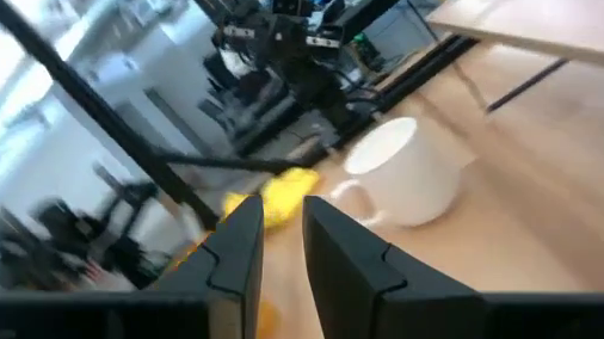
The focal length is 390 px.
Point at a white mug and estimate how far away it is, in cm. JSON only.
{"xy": [395, 166], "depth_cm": 37.4}
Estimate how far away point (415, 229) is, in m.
0.41
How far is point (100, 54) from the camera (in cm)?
438.6
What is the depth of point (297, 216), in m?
0.65
